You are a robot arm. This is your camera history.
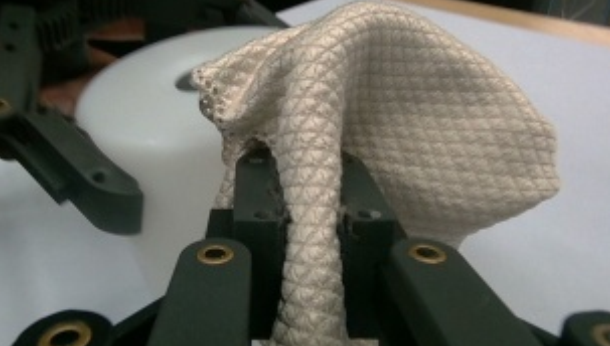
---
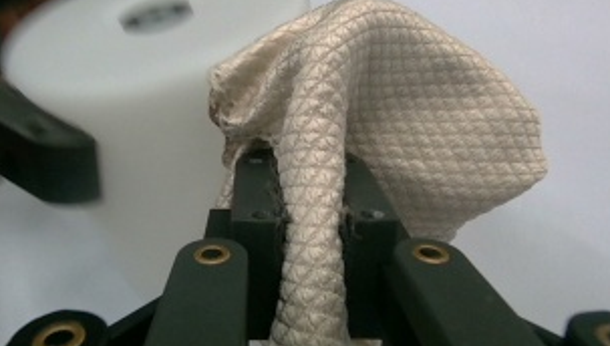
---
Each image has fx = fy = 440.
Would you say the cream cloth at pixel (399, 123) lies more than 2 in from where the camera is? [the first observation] Yep
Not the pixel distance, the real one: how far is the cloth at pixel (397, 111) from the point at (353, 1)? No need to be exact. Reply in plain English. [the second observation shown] The distance is about 1 in.
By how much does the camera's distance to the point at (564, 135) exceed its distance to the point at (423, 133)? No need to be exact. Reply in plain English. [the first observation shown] About 8 in further away.
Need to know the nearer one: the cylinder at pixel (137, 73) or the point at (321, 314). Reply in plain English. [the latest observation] Going with the point at (321, 314).
